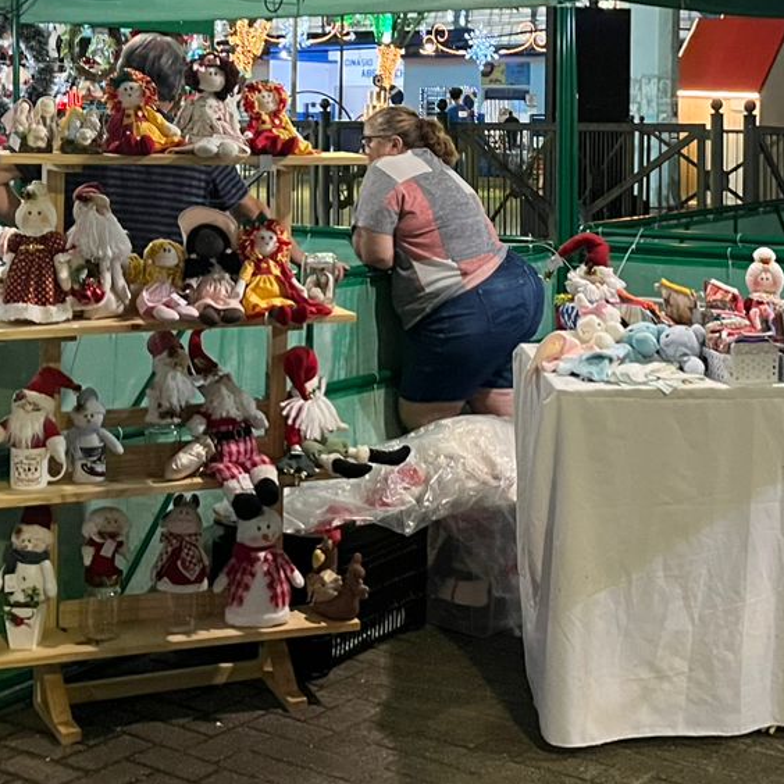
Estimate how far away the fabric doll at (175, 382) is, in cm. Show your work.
Edge pixels: (171, 331), (171, 421)
True size ≈ 24.9 cm
Size in pixels = 421 - 331 = 90 px
Focal length ≈ 1600 px
Depth = focal length × true size / size in pixels = 1600 × 24.9 / 90 = 442.7 cm
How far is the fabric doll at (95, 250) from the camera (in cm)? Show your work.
Edge pixels: (97, 184), (97, 318)
True size ≈ 36.1 cm
Size in pixels = 318 - 184 = 134 px
Depth = focal length × true size / size in pixels = 1600 × 36.1 / 134 = 431.0 cm
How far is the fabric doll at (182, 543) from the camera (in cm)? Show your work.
Edge pixels: (182, 494), (182, 593)
True size ≈ 27.4 cm
Size in pixels = 593 - 494 = 99 px
Depth = focal length × true size / size in pixels = 1600 × 27.4 / 99 = 442.8 cm
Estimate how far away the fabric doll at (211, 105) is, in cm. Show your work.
Edge pixels: (204, 55), (212, 152)
True size ≈ 27.0 cm
Size in pixels = √((212 - 204)² + (152 - 55)²) = 97 px
Depth = focal length × true size / size in pixels = 1600 × 27.0 / 97 = 445.4 cm
